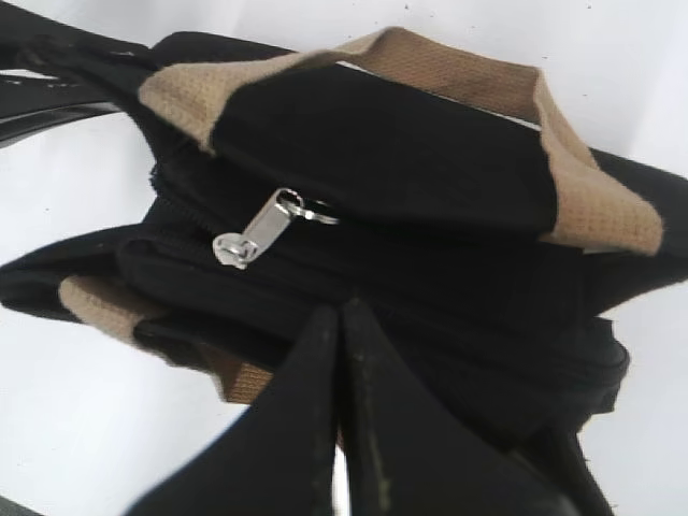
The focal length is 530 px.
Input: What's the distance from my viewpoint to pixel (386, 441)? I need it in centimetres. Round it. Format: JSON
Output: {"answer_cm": 7}
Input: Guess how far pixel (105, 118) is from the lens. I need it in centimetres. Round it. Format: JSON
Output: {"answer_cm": 34}
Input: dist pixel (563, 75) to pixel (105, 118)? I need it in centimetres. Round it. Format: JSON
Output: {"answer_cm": 28}
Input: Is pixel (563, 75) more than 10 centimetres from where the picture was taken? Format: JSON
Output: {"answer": true}
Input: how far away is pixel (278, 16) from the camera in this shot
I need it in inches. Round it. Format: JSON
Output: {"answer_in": 13}
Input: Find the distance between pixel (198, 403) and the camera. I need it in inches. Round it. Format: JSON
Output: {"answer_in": 14}
